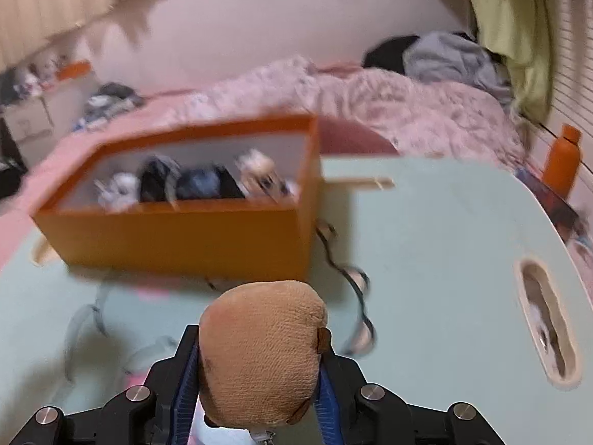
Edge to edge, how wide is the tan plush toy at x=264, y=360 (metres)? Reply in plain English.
To fit around the tan plush toy at x=264, y=360, the fingers should spread 0.04 m.
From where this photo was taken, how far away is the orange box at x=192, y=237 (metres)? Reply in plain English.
The orange box at x=192, y=237 sits 0.21 m from the camera.
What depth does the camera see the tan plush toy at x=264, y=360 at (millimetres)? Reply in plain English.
From the viewpoint of this photo, the tan plush toy at x=264, y=360 is 92 mm away.
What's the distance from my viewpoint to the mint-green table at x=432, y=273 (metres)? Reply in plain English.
Seen from the camera, the mint-green table at x=432, y=273 lies at a depth of 0.19 m.
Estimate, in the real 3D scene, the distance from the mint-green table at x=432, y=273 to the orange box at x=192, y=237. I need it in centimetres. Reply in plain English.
As the crow flies, the mint-green table at x=432, y=273 to the orange box at x=192, y=237 is 16 cm.
